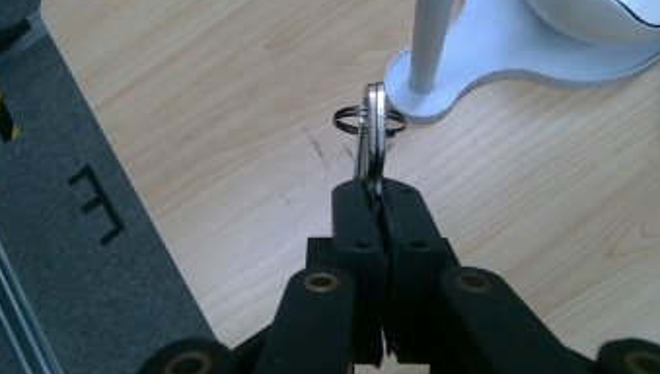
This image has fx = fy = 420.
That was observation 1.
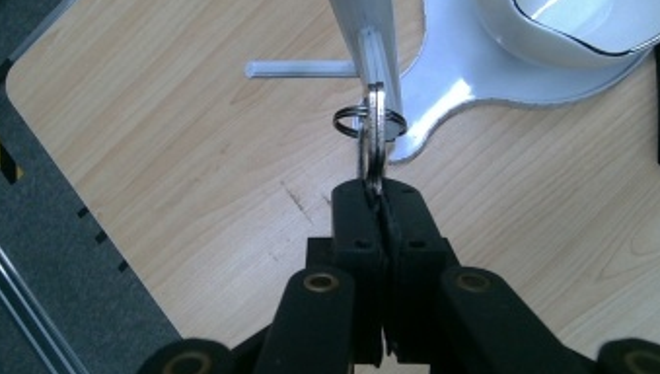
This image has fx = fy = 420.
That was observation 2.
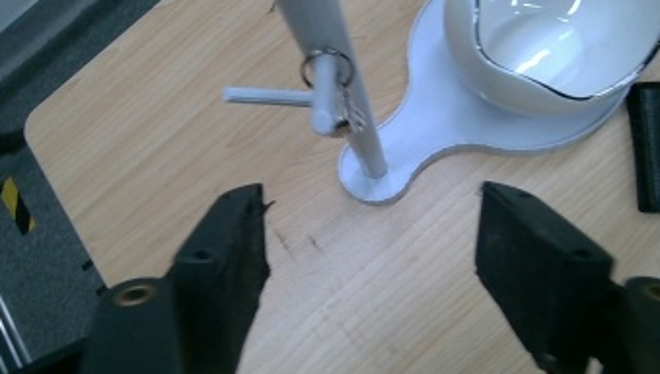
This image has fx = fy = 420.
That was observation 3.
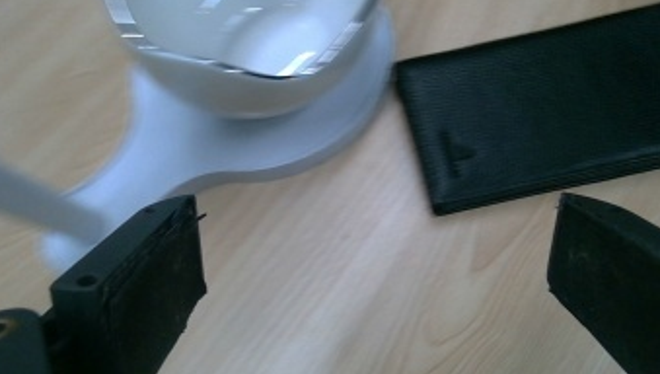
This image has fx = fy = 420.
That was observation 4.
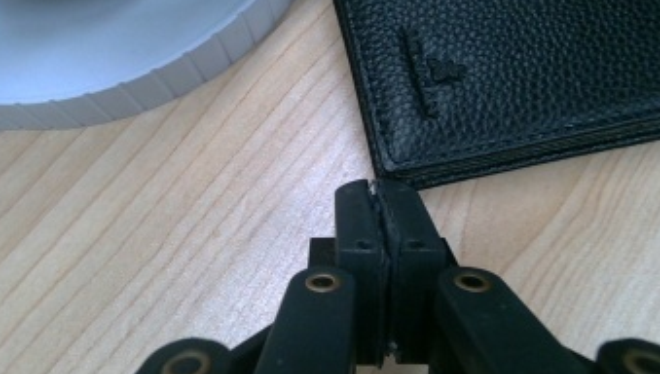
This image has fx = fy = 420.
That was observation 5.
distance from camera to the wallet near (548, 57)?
11.4 centimetres.

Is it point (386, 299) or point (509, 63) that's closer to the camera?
Point (386, 299).

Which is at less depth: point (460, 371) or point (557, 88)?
Point (460, 371).

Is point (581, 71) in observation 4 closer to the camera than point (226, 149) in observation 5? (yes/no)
No.

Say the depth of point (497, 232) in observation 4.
22.0 centimetres.

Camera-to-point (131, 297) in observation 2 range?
102.7 centimetres.

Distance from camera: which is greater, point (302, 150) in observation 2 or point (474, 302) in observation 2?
Point (302, 150) in observation 2.

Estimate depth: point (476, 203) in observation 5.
11.7 centimetres.

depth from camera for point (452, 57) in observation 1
32.6 centimetres.

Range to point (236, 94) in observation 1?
35.9 centimetres.

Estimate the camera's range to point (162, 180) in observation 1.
35.6 centimetres.

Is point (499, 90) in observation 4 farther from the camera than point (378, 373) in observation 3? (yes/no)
No.

